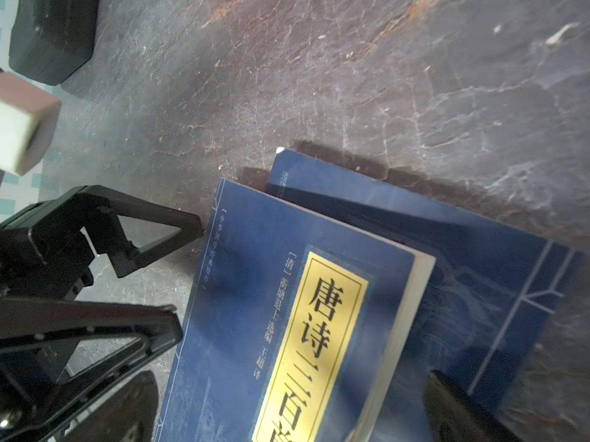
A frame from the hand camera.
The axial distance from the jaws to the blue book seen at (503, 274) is 1.5 cm.
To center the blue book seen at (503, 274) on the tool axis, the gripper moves 7.1 cm to the right and 3.6 cm up.
